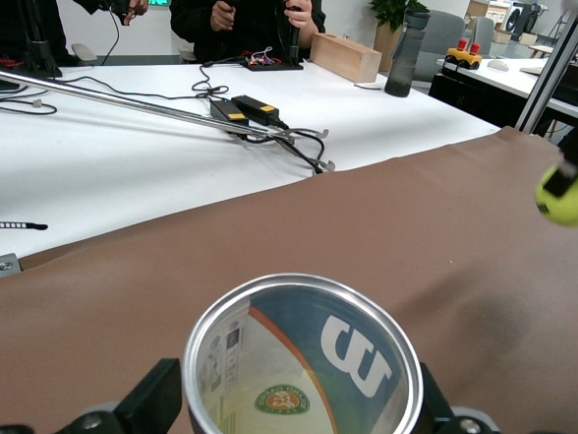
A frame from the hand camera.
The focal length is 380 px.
What's the distance to the ball at pixel [573, 194] from the camera position (inches)? Reply in plain English.
Estimated at 14.1 inches.

can u tell if the ball at pixel [573, 194] is left or right of gripper
Reply in plain English.
Right, that's it.

